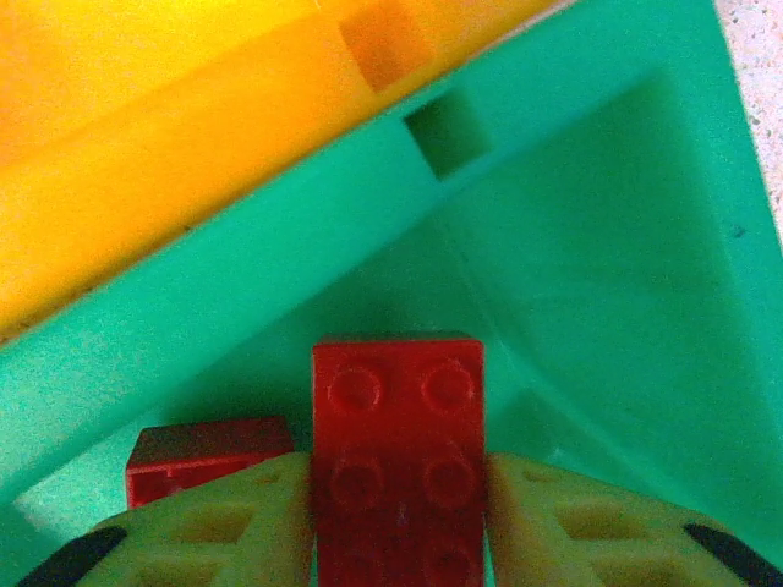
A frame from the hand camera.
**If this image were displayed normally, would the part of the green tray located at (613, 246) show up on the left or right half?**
right

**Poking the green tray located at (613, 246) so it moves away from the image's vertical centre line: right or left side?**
left

